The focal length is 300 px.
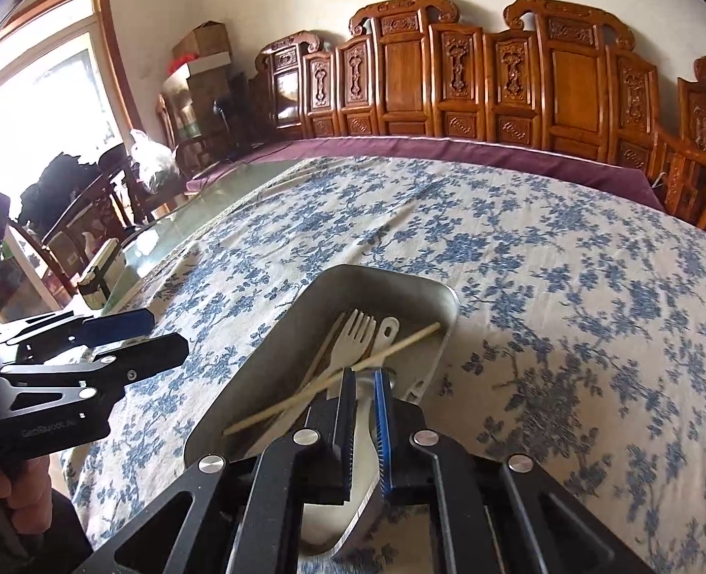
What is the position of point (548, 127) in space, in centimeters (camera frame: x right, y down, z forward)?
(69.5, -59.2, 81.7)

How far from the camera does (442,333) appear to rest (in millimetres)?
242

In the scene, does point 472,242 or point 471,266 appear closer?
point 471,266

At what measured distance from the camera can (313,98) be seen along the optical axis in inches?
53.08

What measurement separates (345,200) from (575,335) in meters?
0.393

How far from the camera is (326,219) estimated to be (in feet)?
1.476

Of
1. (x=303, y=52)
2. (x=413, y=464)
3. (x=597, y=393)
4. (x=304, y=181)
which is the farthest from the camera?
(x=303, y=52)

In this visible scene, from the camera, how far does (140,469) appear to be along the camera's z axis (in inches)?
7.60

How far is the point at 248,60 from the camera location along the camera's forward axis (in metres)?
1.450

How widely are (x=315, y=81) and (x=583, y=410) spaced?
5.450 ft

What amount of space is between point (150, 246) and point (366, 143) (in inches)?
35.70

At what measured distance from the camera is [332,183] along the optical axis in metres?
0.566

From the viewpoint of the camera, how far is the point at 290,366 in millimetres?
242

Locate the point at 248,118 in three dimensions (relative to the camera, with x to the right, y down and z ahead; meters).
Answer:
(-0.653, -1.044, 1.593)

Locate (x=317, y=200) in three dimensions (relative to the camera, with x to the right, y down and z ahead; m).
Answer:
(-0.064, -0.152, 0.517)

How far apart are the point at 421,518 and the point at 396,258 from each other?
10.42 inches

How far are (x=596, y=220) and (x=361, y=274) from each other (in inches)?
14.31

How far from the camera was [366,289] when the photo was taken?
0.265m

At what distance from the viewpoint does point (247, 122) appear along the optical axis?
62.73 inches

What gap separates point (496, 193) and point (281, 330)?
0.385 meters

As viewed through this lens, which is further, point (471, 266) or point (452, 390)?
point (471, 266)

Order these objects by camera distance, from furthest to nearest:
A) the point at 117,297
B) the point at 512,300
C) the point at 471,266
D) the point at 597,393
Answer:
the point at 117,297
the point at 471,266
the point at 512,300
the point at 597,393
